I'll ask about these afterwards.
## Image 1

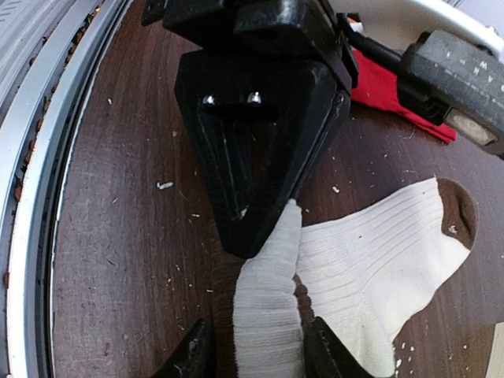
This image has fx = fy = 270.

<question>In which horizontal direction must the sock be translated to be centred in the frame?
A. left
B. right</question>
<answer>A.</answer>
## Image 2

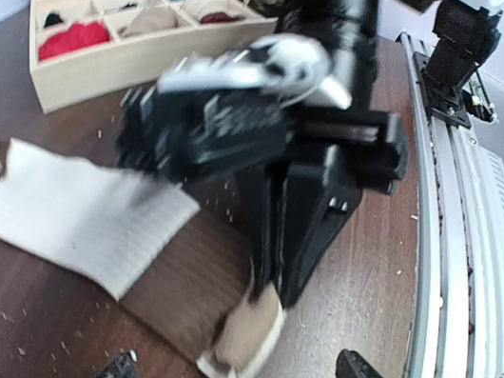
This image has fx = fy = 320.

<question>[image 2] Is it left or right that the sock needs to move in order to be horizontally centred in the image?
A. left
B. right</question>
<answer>B.</answer>
